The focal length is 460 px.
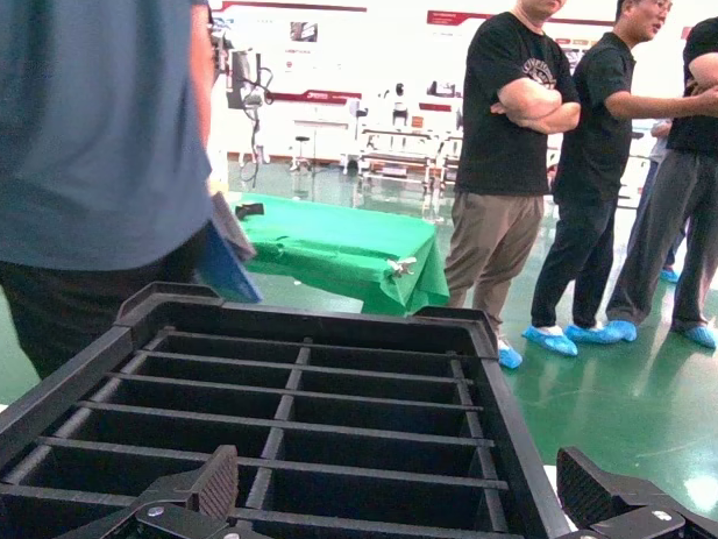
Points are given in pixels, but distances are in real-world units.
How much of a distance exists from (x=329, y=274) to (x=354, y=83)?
228.66 inches

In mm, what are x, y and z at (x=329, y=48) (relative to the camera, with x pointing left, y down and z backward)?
(397, -3028, -6209)

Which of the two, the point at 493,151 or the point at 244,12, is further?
the point at 244,12

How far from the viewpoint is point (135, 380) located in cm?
36.7

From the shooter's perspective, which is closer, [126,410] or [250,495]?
[250,495]

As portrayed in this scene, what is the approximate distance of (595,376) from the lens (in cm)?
197.0

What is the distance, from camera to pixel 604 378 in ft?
6.412

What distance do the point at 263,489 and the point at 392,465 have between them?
0.099 meters

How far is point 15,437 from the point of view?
27.9cm

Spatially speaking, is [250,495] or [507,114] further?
[507,114]

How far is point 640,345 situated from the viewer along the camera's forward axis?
227.8 centimetres

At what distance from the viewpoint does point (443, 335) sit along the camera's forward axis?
0.447 m

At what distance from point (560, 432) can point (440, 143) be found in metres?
5.142

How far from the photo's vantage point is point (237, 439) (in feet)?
1.074

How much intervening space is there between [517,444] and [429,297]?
1.215 m

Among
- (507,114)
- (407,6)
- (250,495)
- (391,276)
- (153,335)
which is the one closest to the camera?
(250,495)

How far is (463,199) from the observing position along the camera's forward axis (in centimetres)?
161.0

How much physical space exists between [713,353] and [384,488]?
104.44 inches

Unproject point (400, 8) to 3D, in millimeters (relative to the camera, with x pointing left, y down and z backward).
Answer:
(-557, -3461, -5994)

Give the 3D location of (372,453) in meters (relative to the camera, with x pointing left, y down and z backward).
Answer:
(-0.010, 0.132, -0.327)

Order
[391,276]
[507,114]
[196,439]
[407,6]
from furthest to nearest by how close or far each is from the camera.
[407,6] > [507,114] > [391,276] > [196,439]

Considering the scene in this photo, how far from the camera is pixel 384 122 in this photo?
6386 mm
